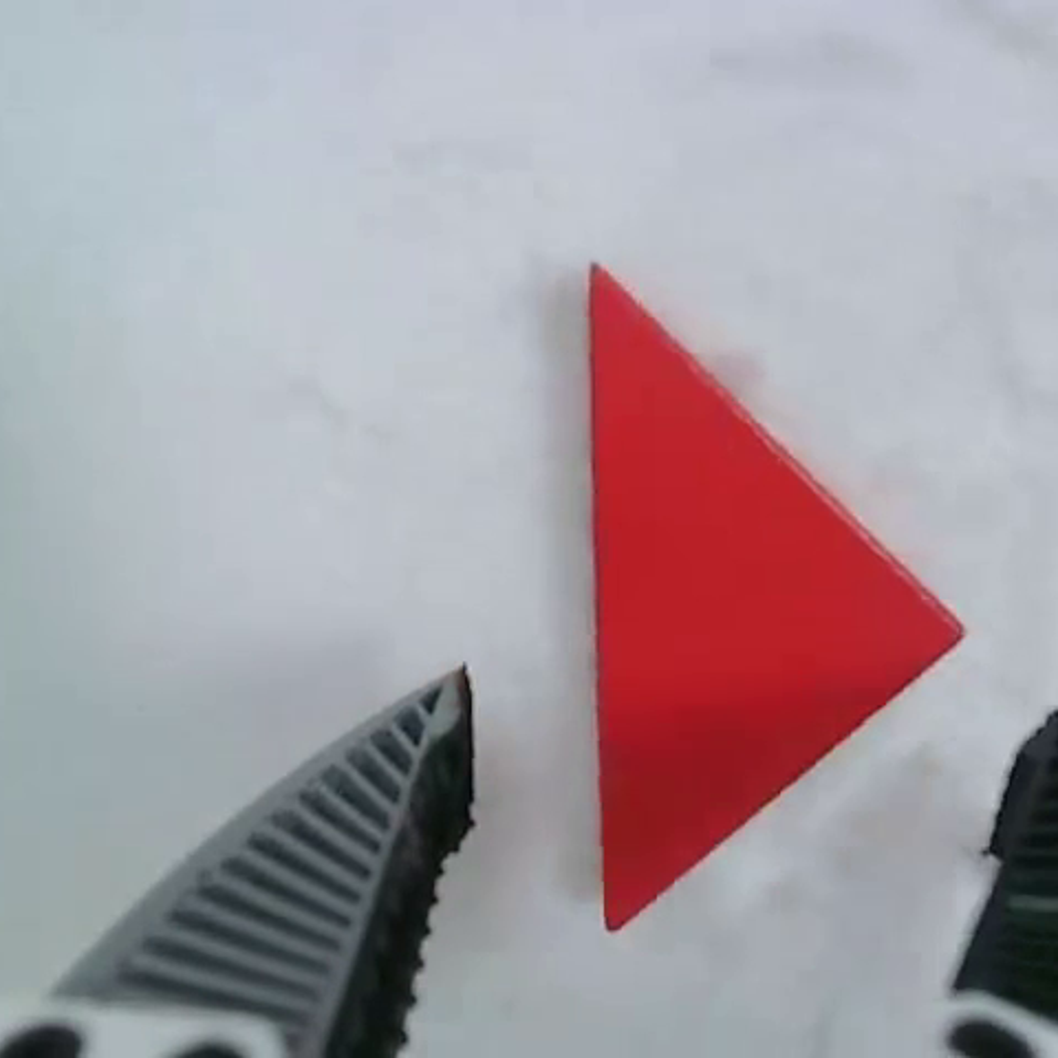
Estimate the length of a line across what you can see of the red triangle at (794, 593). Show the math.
Actual span ≈ 4.5 cm
Edge pixels: (593, 598), (928, 590)
Span in pixels = √((928 − 593)² + (598 − 590)²) = 335 px
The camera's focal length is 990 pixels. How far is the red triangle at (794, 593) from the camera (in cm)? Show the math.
Distance from the camera = focal length × actual span ÷ span in pixels = 990 × 4.5 ÷ 335 = 13.3 cm
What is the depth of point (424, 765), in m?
0.10
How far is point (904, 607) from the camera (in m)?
0.13
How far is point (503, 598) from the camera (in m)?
0.15
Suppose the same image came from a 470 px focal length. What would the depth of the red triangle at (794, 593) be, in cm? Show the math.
Distance from the camera = focal length × actual span ÷ span in pixels = 470 × 4.5 ÷ 335 = 6.3 cm
